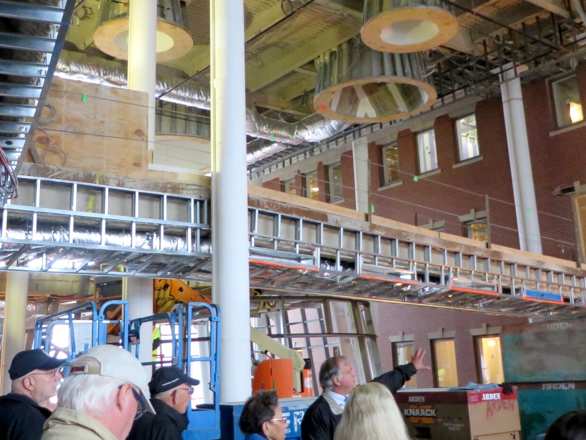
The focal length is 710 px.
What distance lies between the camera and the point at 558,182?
19.1m

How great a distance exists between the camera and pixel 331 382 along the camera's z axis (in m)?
5.19

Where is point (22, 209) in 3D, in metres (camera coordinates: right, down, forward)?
(-2.97, -0.12, 7.93)

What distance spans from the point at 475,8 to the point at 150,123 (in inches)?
430

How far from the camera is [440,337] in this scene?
21.4 meters

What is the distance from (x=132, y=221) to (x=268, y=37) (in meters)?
11.3

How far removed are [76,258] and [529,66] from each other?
567 inches

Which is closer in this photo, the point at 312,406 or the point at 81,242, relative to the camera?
the point at 312,406

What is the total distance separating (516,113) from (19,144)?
15.4m

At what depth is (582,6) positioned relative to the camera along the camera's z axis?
1756 cm

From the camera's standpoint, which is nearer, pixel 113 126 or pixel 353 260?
pixel 113 126

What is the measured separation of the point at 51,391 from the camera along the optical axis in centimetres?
429

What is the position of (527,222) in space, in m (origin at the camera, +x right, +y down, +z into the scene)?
(6.04, 0.06, 18.31)

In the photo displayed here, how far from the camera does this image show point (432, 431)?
6.43m

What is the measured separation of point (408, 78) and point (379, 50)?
38.4 inches

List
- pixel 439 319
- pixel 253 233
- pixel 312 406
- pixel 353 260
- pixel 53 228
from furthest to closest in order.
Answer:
pixel 439 319 → pixel 353 260 → pixel 253 233 → pixel 53 228 → pixel 312 406

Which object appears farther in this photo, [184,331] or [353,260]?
[353,260]

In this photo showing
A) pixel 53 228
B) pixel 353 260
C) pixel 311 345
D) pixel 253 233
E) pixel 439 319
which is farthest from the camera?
pixel 439 319

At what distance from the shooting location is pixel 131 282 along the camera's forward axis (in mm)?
11825

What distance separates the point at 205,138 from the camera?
22761 mm

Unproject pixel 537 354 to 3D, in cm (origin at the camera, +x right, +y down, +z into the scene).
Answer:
(279, 152, 822)

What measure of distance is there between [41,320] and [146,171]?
244 cm

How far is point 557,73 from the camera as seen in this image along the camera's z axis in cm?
1965
